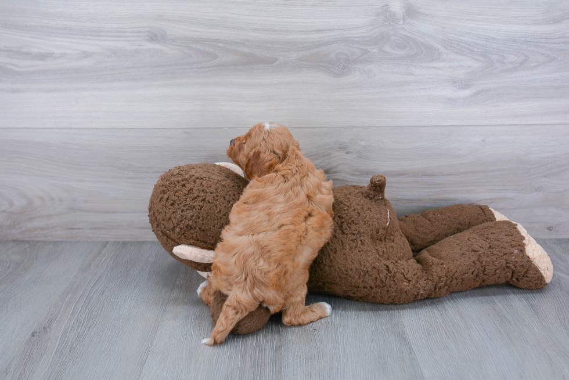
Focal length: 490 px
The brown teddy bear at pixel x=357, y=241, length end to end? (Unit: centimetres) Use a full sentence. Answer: Measured end to end, the brown teddy bear at pixel x=357, y=241 is approximately 55.0 centimetres.
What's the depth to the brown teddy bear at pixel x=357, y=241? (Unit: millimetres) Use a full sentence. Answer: From the viewpoint of this photo, the brown teddy bear at pixel x=357, y=241 is 656 millimetres away.
